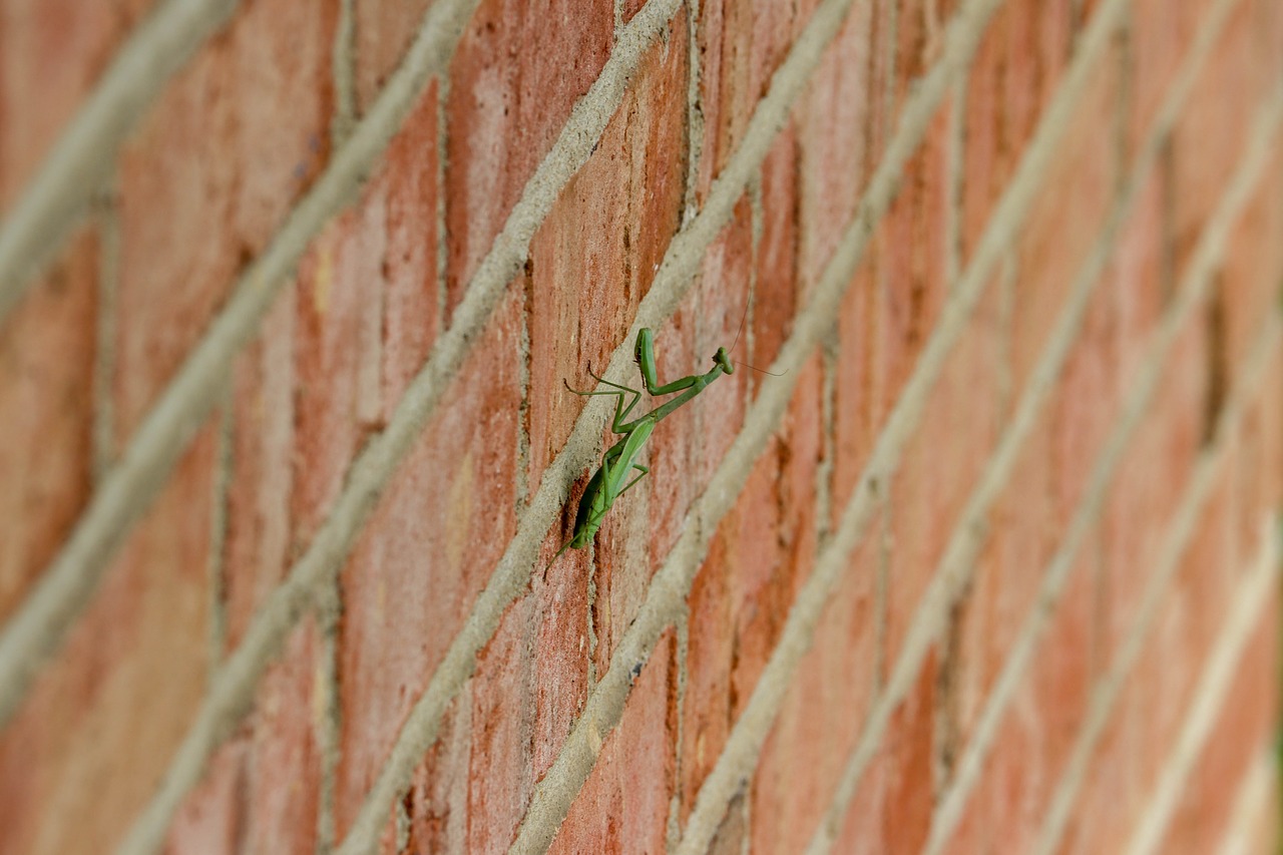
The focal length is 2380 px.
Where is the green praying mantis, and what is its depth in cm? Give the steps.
Position in the image: (632, 433)
Edges: (555, 558), (736, 335)
Span in the image = √((736 - 555)² + (558 - 335)²) = 287 px
Actual span ≈ 7.9 cm
Distance = focal length · actual span / span in the image = 2380 · 7.9 / 287 = 65.5 cm
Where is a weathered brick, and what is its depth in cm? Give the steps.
Position in the image: (427, 554)
Edges: (339, 832), (520, 297)
Span in the image = √((520 - 339)² + (832 - 297)²) = 565 px
Actual span ≈ 13.7 cm
Distance = focal length · actual span / span in the image = 2380 · 13.7 / 565 = 57.7 cm
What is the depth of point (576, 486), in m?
0.646
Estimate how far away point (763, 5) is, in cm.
70.6
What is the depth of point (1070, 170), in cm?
95.1
